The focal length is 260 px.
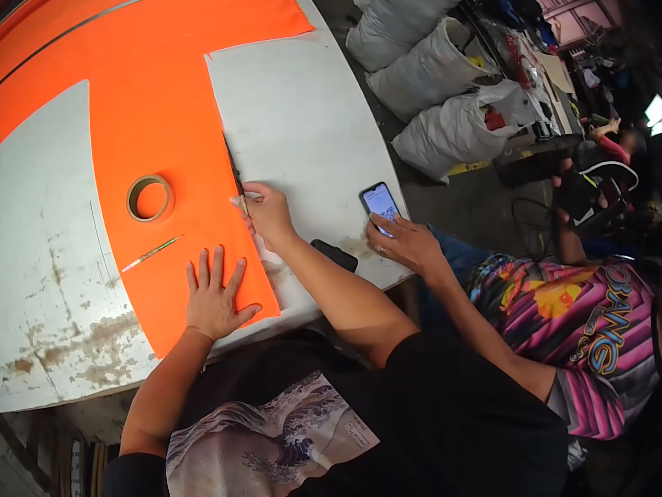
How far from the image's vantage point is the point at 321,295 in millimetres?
386

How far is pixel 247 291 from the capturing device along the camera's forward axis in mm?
476

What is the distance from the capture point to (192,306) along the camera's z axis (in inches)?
16.57

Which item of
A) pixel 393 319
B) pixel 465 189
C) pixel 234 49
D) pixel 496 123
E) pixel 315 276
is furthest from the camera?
pixel 465 189

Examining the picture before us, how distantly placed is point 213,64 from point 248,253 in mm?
427

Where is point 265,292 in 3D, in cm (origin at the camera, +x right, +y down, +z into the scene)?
(-11.8, 8.1, 46.2)

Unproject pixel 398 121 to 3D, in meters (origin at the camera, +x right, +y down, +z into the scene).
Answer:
(0.426, -0.782, 1.460)

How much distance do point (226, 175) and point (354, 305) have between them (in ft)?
1.08

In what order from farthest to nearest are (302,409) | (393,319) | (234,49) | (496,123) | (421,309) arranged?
(496,123), (421,309), (234,49), (393,319), (302,409)

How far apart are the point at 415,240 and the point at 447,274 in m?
0.09

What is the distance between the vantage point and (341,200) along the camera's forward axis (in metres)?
0.54

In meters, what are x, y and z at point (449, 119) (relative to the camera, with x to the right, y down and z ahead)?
(0.570, -0.605, 1.046)

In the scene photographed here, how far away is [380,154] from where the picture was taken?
1.830ft

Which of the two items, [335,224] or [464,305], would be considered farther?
[335,224]

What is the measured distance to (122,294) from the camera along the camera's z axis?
0.38 meters

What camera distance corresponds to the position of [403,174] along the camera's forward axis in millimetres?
1536

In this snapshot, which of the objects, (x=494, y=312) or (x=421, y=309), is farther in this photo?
(x=421, y=309)

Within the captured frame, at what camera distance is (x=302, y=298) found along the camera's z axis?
51.2 centimetres

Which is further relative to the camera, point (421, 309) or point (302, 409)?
point (421, 309)

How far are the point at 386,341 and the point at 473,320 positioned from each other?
18.6 cm

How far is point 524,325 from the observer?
398 millimetres

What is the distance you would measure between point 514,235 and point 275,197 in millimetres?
2253

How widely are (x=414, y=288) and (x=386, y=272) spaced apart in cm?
10.3
